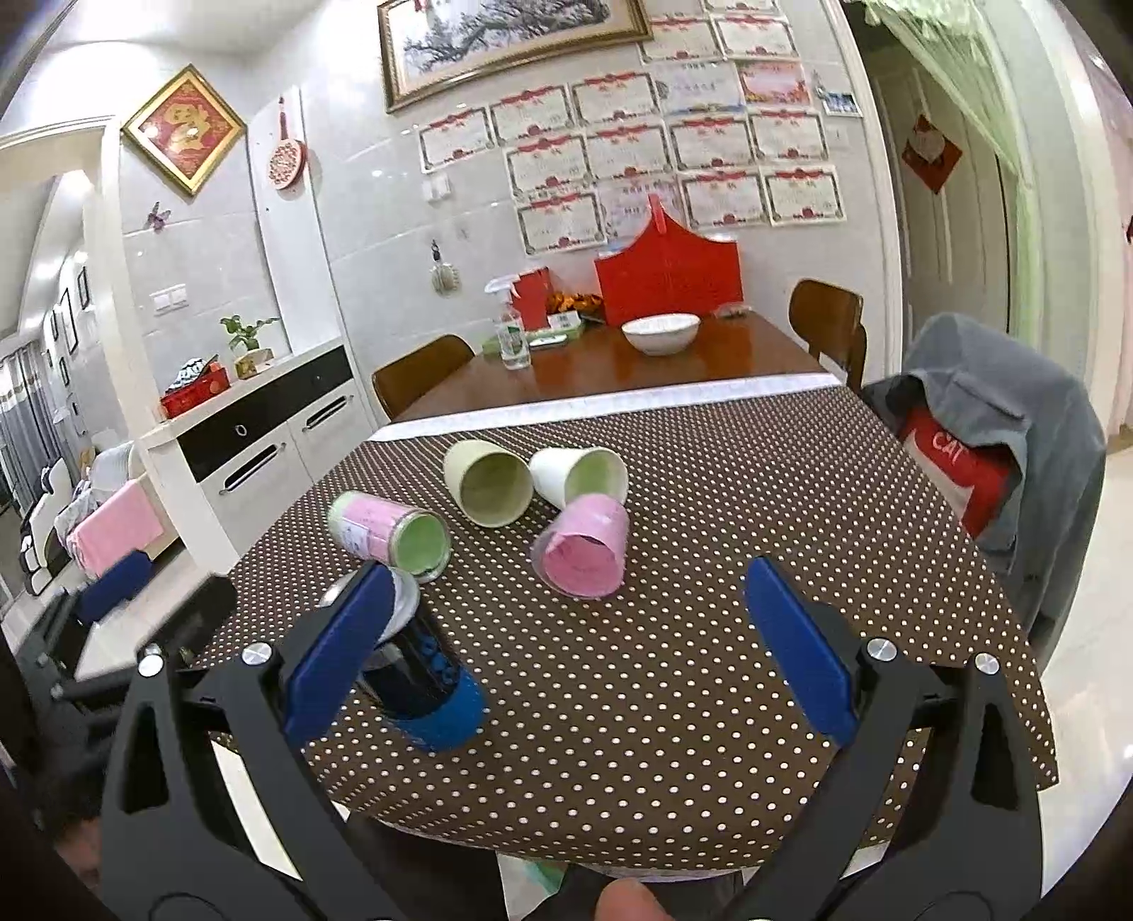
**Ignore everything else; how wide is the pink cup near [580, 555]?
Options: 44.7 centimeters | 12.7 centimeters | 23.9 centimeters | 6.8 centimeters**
6.8 centimeters

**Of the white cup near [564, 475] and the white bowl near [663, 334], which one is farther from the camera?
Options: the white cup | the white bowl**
the white bowl

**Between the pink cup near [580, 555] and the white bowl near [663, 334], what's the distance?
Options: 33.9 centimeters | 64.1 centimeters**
64.1 centimeters

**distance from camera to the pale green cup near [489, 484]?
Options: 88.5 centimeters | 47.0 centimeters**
47.0 centimeters

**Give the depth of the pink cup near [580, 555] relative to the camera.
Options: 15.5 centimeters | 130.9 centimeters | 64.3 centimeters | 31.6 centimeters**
31.6 centimeters

